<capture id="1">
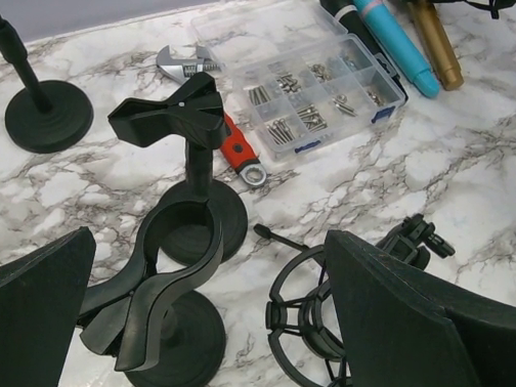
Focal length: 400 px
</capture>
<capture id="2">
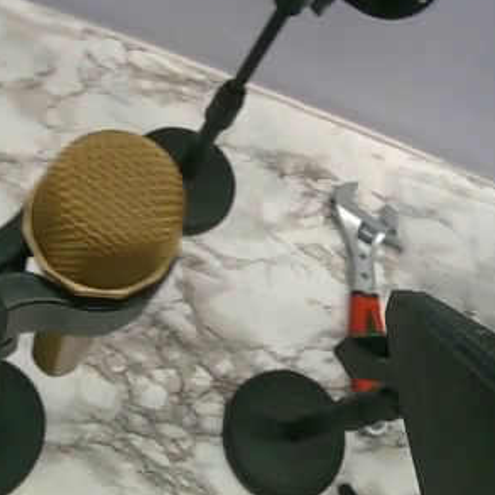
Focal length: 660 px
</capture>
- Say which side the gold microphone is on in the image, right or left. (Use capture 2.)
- Left.
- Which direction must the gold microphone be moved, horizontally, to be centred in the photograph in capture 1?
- Left.
